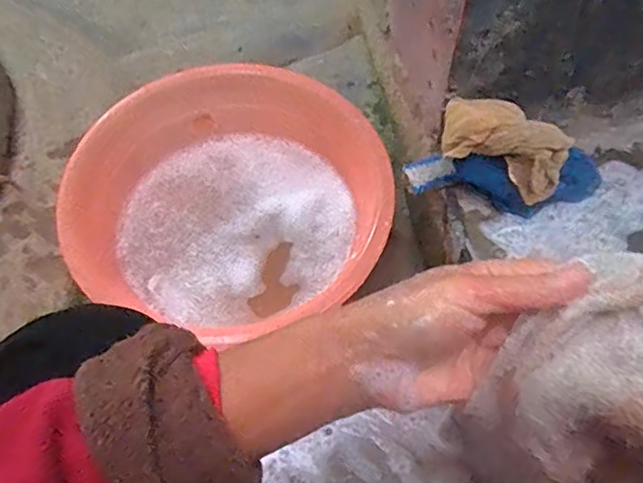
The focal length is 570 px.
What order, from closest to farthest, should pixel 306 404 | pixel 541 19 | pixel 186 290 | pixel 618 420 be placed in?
pixel 618 420 < pixel 306 404 < pixel 541 19 < pixel 186 290

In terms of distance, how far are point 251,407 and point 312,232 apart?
57.0 cm

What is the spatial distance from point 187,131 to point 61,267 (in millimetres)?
287

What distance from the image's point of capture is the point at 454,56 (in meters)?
0.68

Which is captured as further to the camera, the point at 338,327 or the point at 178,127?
the point at 178,127

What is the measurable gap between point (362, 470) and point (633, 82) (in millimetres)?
622

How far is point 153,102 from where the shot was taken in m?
0.86

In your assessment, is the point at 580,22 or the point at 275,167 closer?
the point at 580,22

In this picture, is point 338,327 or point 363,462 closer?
point 338,327

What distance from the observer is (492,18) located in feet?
2.10

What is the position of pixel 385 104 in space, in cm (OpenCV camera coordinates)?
(11.3, -24.1, 100.9)

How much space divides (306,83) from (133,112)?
0.861ft

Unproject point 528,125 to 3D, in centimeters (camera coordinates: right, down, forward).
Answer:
(24.4, -13.6, 67.3)

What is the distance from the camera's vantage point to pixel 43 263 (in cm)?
82.4

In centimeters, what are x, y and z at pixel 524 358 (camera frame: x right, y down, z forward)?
(9.9, 5.7, 28.0)

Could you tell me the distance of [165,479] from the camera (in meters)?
0.28

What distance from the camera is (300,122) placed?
919 millimetres

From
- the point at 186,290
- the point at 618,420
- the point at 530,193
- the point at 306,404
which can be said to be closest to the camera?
the point at 618,420

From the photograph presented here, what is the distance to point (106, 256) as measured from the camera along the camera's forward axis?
0.80 m

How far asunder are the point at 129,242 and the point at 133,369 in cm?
58.8

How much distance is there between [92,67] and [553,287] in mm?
1015

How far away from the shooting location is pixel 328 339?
0.29 metres

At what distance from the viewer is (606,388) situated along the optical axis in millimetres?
259
